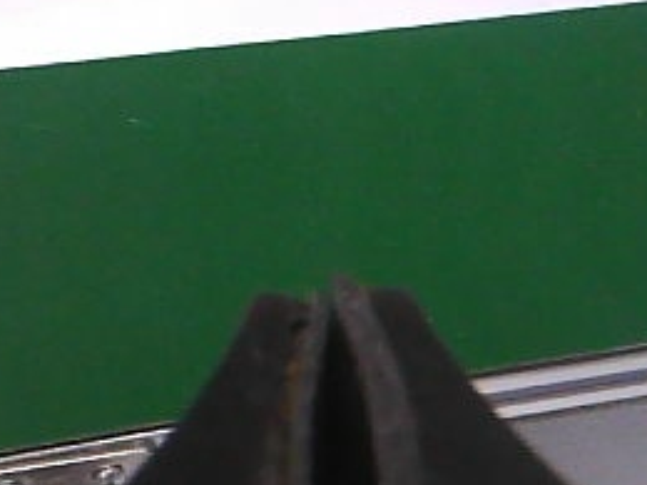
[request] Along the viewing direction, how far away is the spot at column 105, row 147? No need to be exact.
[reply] 38 centimetres
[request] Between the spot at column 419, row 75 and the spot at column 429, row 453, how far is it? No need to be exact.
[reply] 34 centimetres
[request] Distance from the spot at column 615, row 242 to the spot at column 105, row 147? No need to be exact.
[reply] 16 centimetres
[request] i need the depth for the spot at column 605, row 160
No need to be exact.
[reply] 39 centimetres
